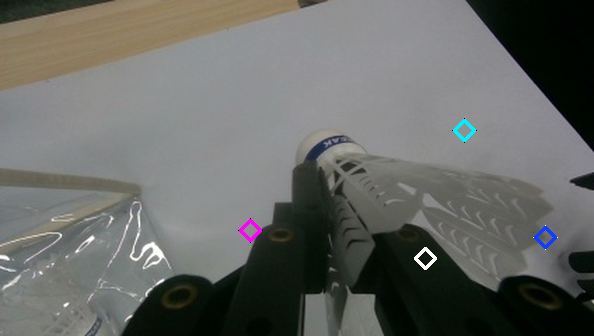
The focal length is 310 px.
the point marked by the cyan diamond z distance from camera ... 16 inches
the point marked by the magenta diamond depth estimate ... 12 inches
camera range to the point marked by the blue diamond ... 15 inches
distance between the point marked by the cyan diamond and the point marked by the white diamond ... 16 inches
